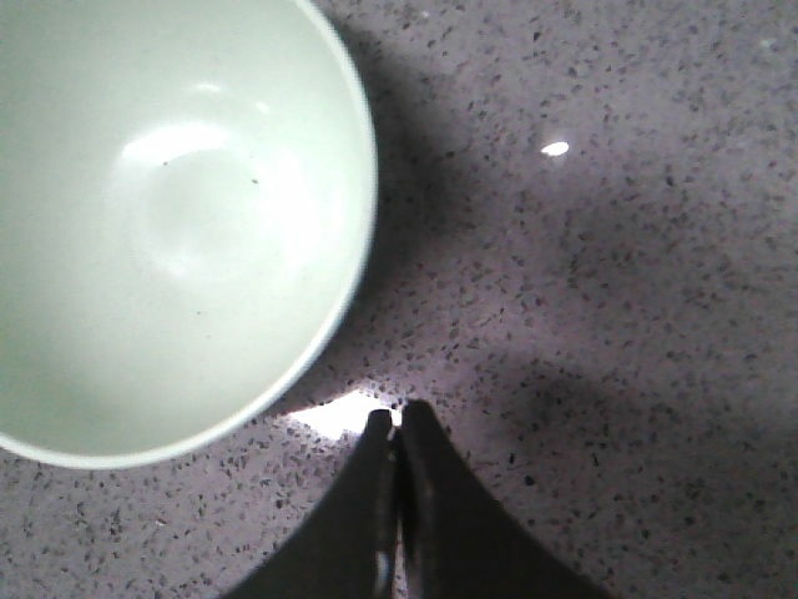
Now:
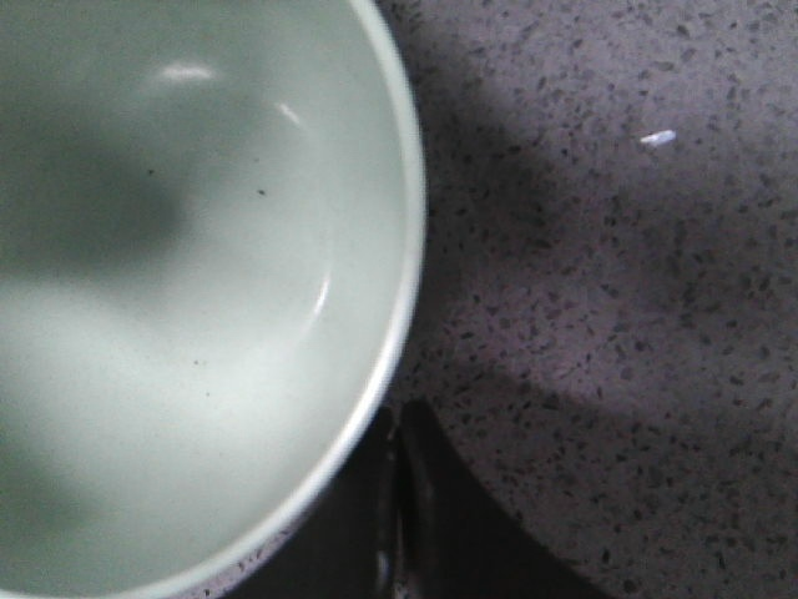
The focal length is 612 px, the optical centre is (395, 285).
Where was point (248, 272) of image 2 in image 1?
[241, 244]
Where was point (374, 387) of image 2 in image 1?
[341, 297]
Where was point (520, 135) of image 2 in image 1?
[454, 143]
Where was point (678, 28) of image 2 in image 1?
[570, 69]
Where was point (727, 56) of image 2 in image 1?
[603, 91]
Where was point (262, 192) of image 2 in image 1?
[255, 181]
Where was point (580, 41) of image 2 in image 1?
[499, 76]
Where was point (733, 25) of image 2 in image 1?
[608, 69]
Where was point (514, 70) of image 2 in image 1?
[450, 95]
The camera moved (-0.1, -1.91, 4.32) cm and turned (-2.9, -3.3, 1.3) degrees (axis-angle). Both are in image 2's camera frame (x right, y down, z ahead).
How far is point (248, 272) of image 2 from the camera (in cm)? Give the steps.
In image 1: (241, 244)
Lens distortion: small
With the camera's turn undone = (241, 244) rotated by (2.9, 3.3, -1.3) degrees = (276, 217)
Disparity in y = 217 - 272 = -55 px
Pixels from centre = 217 - 285 = -68 px
Depth = (focal length * move down - pixels from centre * move ahead) / disparity = (612 * (-1.91) - (-68) * 4.32) / (-55) = (-1168.92 - (-293.76)) / (-55) = -875.16 / (-55) = 15.9 cm
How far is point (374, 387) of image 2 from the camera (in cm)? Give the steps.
In image 1: (341, 297)
Lens distortion: small
With the camera's turn undone = (341, 297) rotated by (2.9, 3.3, -1.3) degrees = (376, 267)
Disparity in y = 267 - 387 = -120 px
Pixels from centre = 267 - 285 = -18 px
Depth = (focal length * move down - pixels from centre * move ahead) / disparity = (612 * (-1.91) - (-18) * 4.32) / (-120) = (-1168.92 - (-77.76)) / (-120) = -1091.16 / (-120) = 9.1 cm
